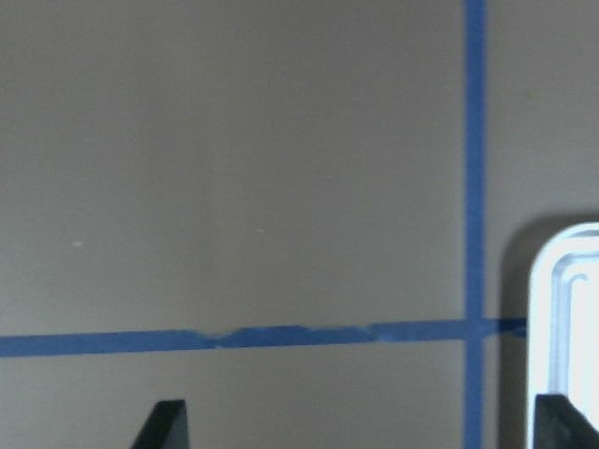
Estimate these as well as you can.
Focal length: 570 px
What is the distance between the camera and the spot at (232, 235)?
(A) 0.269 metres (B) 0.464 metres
A

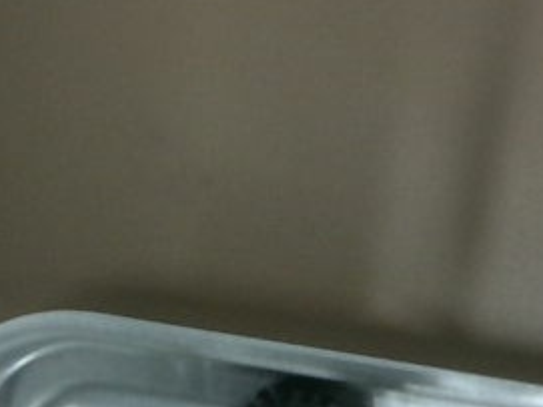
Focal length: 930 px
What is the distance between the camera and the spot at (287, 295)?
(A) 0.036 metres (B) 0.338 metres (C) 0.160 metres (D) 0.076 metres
C

